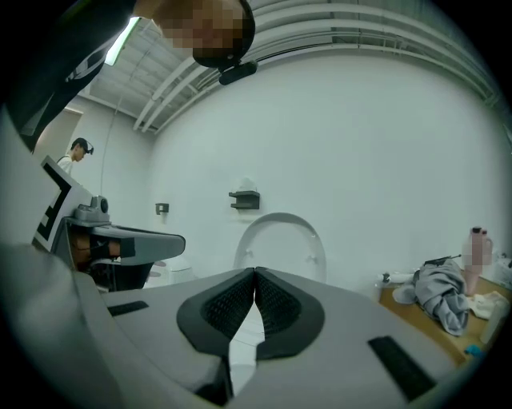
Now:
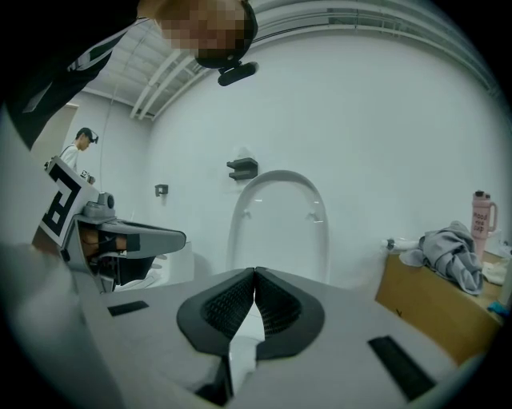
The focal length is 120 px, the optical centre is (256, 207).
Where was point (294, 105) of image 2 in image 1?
[297, 134]
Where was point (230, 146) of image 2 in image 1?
[233, 173]
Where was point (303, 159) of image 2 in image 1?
[305, 193]
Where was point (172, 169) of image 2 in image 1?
[173, 188]
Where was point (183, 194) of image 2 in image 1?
[184, 216]
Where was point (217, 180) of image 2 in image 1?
[219, 206]
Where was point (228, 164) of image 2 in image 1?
[230, 194]
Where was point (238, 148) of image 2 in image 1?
[240, 179]
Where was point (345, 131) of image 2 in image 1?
[347, 164]
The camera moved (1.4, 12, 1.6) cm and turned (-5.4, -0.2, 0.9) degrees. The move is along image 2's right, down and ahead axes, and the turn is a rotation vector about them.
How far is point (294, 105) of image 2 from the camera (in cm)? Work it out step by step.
Same point in image 1: (297, 134)
Lens distortion: too large to triangulate
Estimated depth: about 59.5 cm
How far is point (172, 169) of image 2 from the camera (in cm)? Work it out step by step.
Same point in image 1: (173, 188)
Lens distortion: too large to triangulate
Estimated depth: about 116.5 cm
